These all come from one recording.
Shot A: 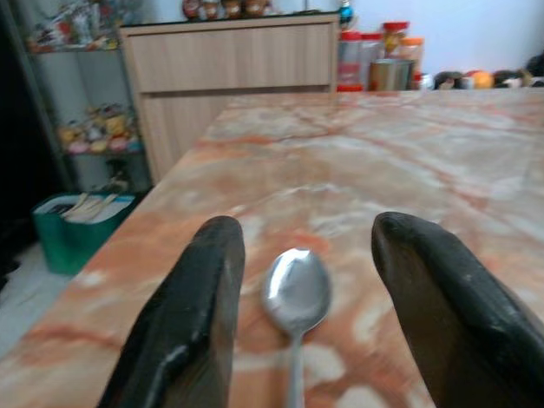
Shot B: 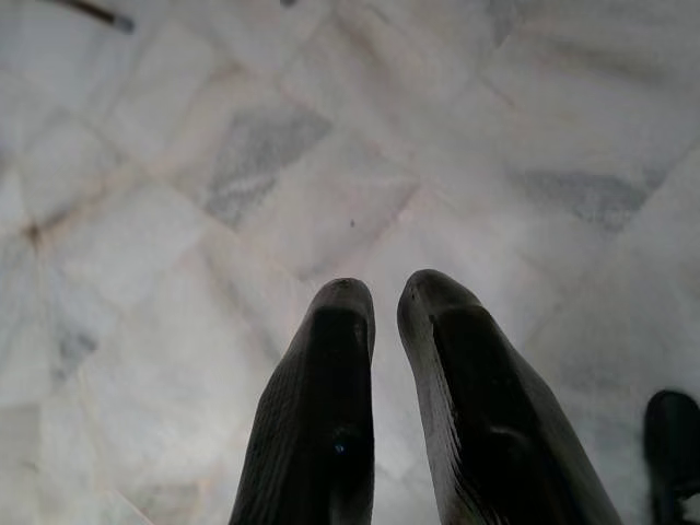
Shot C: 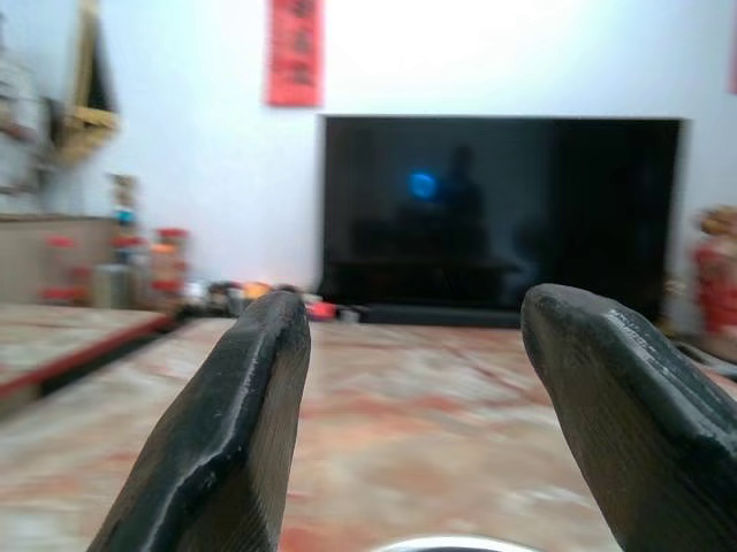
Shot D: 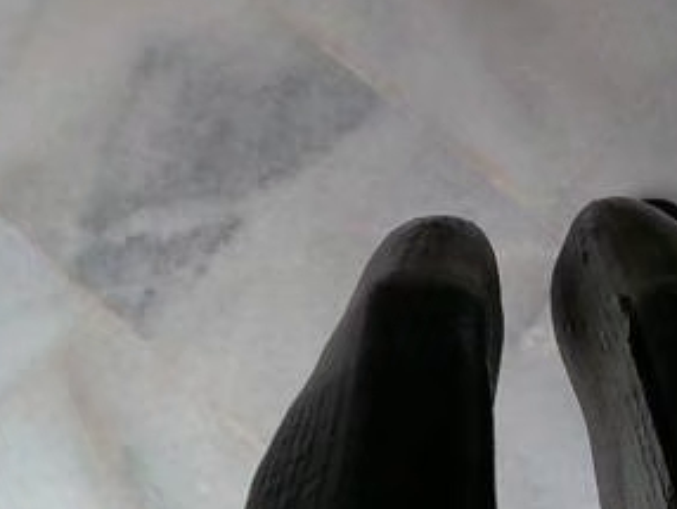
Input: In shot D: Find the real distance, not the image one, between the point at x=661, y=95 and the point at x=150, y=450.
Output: ~18.0 inches
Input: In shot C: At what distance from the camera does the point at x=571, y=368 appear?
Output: The point at x=571, y=368 sits about 3.2 inches away.
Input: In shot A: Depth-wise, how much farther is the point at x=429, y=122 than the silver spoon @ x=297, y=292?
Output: Estimated 13.9 inches.
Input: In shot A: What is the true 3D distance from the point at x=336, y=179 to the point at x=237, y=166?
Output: It comes to 4.9 inches.
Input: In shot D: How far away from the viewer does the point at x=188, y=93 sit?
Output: About 28.7 inches from the camera.
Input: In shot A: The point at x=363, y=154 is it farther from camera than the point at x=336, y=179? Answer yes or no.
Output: Yes
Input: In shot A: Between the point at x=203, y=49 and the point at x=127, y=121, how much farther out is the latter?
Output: Estimated 21.6 inches.
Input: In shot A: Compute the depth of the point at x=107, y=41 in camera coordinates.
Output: It's roughly 49.0 inches from the lens.
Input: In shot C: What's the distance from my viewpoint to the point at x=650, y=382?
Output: It's roughly 2.5 inches from the lens.
